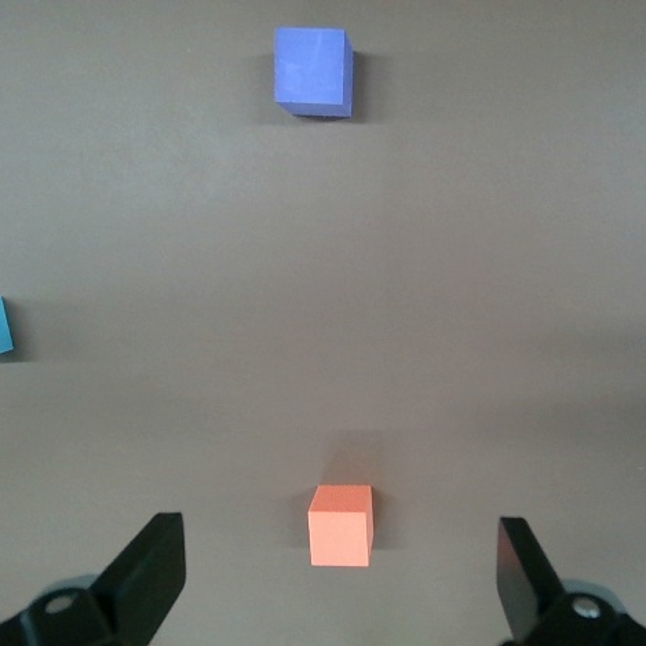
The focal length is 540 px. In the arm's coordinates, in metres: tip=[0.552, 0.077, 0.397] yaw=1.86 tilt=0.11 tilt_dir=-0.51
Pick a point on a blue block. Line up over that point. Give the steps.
Blue block: at (311, 55)
Spot straight below the gripper: (396, 317)
Error right in the image ≈ -0.067 m
Error up in the image ≈ 0.236 m
Image right, in the arm's axes = (cos(yaw), sin(yaw)) = (cos(1.86), sin(1.86)) = (-0.285, 0.958)
Image up, in the arm's axes = (-sin(yaw), cos(yaw)) = (-0.958, -0.285)
Move = error right × image right + error up × image up = -0.067 × (-0.285, 0.958) + 0.236 × (-0.958, -0.285) = (-0.207, -0.131) m
Goal = tip + move = (0.552, 0.077) + (-0.207, -0.131) = (0.345, -0.054) m
Distance to move = √((-0.207)² + (-0.131)²) = 0.245 m
Lined up before the move (within 0.02 m)? 0.245 ≥ 0.02, so no
